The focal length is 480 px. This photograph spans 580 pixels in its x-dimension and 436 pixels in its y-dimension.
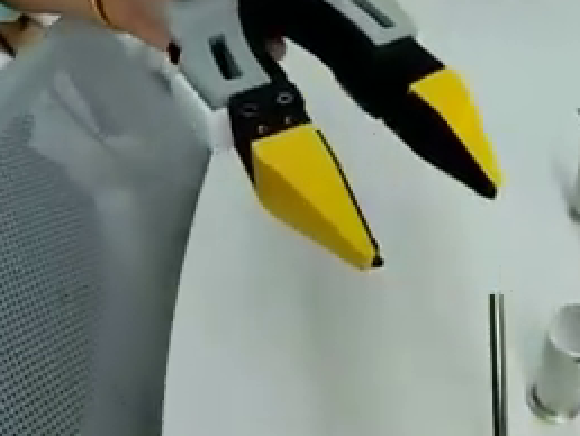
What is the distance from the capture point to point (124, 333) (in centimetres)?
32.3

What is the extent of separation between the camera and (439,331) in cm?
21.3

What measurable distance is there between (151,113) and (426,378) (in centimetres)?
29.8

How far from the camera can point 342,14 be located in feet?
0.573

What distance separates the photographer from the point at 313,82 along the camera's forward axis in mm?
412

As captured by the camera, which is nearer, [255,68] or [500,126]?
[255,68]

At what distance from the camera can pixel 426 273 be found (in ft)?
0.783

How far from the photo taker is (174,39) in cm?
17.1

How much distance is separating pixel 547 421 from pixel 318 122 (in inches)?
10.56

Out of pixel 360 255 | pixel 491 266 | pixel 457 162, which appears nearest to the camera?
pixel 360 255

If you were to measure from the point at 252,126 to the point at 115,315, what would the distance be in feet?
0.761

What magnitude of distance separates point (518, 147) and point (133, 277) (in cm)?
28.4

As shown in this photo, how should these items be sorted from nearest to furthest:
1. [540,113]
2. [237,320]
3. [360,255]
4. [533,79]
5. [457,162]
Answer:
1. [360,255]
2. [457,162]
3. [237,320]
4. [540,113]
5. [533,79]

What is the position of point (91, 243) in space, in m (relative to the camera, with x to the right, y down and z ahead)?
(-0.147, 0.015, 0.326)

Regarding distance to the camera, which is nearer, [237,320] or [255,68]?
[255,68]

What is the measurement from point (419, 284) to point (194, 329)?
0.129m

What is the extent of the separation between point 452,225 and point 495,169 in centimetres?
11.5

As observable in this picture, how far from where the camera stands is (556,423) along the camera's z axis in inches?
6.41

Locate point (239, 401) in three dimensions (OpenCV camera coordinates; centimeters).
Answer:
(-3.0, 8.8, 22.6)

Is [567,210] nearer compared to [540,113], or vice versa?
[567,210]

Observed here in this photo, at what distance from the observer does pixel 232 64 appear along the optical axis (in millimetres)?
161

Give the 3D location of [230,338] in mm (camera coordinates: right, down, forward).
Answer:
(-35, 63, 254)

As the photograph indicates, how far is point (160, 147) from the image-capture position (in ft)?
1.241
